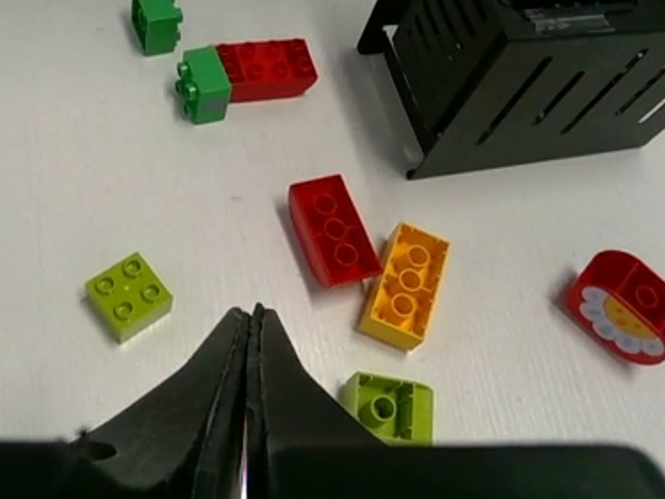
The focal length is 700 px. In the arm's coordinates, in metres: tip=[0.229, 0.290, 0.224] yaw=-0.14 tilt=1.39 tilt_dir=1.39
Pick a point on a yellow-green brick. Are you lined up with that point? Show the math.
Yellow-green brick: pixel (128, 295)
Going straight down, the gripper lands at: (165, 488)
Error right in the image ≈ -0.027 m
Error up in the image ≈ 0.087 m
Image right, in the arm's axes = (cos(yaw), sin(yaw)) = (cos(-0.14), sin(-0.14)) = (0.990, -0.140)
Image up, in the arm's axes = (-sin(yaw), cos(yaw)) = (0.140, 0.990)
Move = error right × image right + error up × image up = -0.027 × (0.990, -0.140) + 0.087 × (0.140, 0.990) = (-0.015, 0.090) m
Goal = tip + move = (0.229, 0.290) + (-0.015, 0.090) = (0.214, 0.380) m
Length of the move = √((-0.015)² + 0.090²) = 0.091 m
Lined up (within 0.02 m)? 0.091 ≥ 0.02, so no
